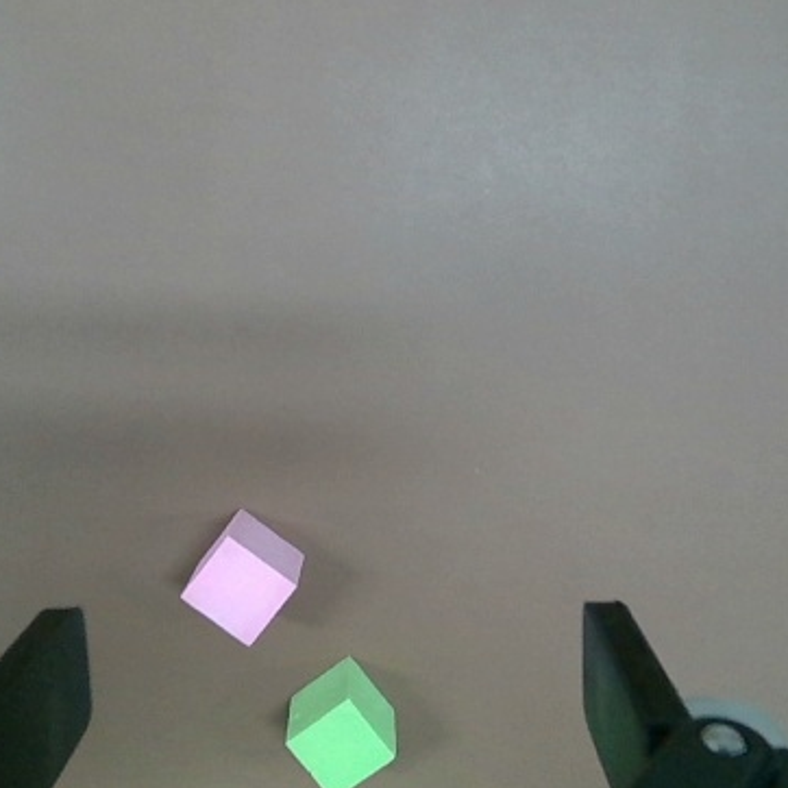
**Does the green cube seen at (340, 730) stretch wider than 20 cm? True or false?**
False

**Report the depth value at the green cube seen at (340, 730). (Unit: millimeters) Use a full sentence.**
The camera is separated from the green cube seen at (340, 730) by 619 mm.

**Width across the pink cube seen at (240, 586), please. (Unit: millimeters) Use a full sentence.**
From the image, the width of the pink cube seen at (240, 586) is estimated at 65 mm.

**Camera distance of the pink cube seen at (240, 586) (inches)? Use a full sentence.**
Relative to the camera, the pink cube seen at (240, 586) sits at a depth of 24.0 in.

